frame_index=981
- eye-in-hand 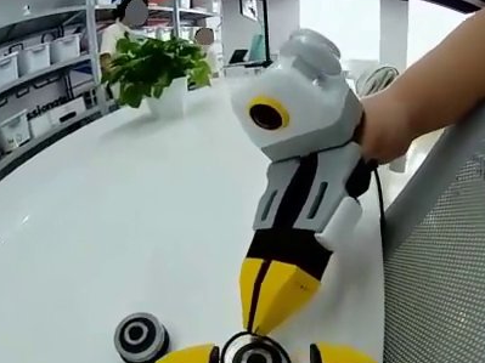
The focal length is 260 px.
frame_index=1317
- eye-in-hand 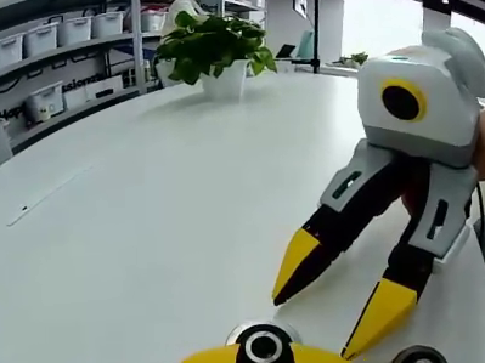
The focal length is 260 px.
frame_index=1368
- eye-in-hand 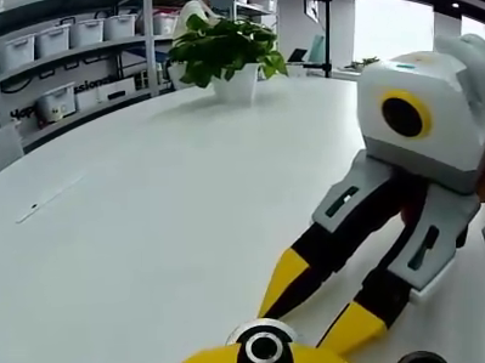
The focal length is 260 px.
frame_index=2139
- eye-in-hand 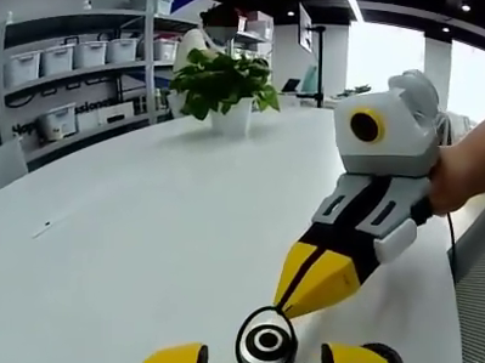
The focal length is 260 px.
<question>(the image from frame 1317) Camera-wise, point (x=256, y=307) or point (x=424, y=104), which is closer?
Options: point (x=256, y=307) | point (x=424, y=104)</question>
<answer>point (x=424, y=104)</answer>
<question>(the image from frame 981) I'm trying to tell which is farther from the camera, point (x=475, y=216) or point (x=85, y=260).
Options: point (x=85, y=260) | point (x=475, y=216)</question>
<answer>point (x=85, y=260)</answer>
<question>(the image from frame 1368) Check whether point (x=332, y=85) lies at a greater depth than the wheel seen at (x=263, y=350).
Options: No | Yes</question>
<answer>Yes</answer>
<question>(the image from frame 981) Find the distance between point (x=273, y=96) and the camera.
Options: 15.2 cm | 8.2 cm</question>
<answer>15.2 cm</answer>
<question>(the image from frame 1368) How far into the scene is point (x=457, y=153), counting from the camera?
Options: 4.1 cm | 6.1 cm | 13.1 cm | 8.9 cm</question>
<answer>8.9 cm</answer>
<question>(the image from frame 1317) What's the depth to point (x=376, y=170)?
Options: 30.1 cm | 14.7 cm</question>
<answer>14.7 cm</answer>
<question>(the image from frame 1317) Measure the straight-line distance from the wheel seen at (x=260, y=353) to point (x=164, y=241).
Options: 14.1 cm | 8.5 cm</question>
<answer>14.1 cm</answer>
